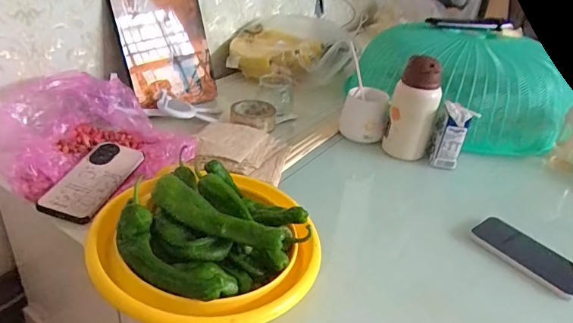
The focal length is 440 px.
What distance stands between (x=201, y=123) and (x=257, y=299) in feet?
1.53

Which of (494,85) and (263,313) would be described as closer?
(263,313)

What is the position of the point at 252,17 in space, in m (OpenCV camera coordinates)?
(-0.088, -0.373, 1.131)

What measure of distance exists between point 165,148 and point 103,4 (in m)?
0.31

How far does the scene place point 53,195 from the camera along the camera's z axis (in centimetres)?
59.6

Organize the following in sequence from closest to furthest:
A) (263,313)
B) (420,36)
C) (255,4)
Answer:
(263,313), (420,36), (255,4)

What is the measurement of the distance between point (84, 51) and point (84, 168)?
0.27 metres

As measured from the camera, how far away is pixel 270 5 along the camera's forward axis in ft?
3.85

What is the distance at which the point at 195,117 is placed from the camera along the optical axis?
0.84 m

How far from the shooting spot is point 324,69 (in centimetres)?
106.7

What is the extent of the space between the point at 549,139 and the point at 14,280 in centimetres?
105.0

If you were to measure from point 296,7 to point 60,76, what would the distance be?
0.77 m

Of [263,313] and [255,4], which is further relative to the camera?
[255,4]

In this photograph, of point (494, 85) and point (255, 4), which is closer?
point (494, 85)

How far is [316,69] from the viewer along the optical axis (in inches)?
41.73

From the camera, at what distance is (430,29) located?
3.269 feet

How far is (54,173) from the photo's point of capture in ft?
2.06

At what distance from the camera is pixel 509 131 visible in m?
0.85

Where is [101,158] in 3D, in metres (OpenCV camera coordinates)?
(-0.281, -0.004, 0.662)

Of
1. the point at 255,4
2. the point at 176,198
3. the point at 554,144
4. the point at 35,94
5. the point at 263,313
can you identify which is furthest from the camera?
the point at 255,4

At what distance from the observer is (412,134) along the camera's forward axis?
2.549ft

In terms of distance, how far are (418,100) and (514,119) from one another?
23.6cm

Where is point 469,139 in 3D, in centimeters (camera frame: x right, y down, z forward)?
(35.5, -4.3, 84.5)
